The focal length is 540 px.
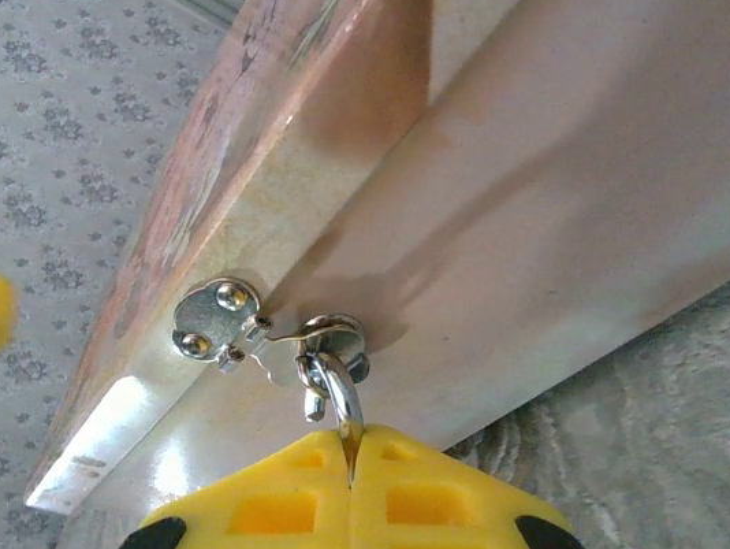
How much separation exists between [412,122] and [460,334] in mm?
51

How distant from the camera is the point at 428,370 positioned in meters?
0.116

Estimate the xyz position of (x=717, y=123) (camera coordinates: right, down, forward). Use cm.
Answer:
(5.1, -2.2, 7.8)

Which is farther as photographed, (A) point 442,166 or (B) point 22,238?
(B) point 22,238

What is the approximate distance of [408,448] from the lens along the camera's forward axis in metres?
0.083

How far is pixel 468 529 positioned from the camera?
0.205ft

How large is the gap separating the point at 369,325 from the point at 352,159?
0.127 feet

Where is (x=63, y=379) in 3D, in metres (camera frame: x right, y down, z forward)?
(-0.372, 0.130, 0.644)

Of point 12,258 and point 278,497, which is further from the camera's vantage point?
point 12,258

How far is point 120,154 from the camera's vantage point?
2.212ft

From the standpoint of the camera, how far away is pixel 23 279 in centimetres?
62.0

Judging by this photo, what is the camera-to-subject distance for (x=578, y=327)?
11.1cm

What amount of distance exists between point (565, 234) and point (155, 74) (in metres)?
0.730

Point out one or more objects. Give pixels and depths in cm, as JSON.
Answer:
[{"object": "pink box", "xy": [547, 160], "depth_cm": 7.9}, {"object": "padlock", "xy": [342, 400], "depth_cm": 9.1}, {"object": "round two-rivet hasp plate", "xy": [216, 315], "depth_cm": 9.0}, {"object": "small metal staple", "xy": [334, 334], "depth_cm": 9.8}]

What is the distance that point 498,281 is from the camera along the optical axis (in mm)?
98

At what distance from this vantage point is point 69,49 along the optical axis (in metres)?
0.640

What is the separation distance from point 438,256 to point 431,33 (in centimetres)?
4.0

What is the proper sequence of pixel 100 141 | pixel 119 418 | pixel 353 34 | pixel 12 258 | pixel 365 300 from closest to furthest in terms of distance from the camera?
pixel 353 34 → pixel 365 300 → pixel 119 418 → pixel 12 258 → pixel 100 141
